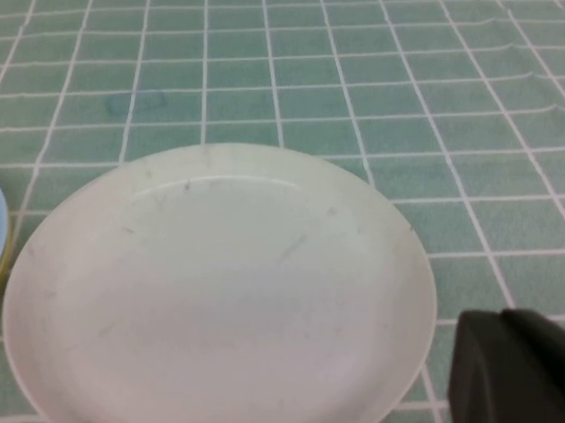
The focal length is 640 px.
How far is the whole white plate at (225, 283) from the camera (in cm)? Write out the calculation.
True size: about 19.7 cm
Opposite edges: (8, 283), (433, 283)
Apparent size = 433 - 8 = 425 px
Depth = focal length * true size / apparent size = 640 * 19.7 / 425 = 29.7 cm
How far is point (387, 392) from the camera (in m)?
0.262
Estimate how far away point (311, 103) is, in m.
0.449
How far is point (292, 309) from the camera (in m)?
0.306
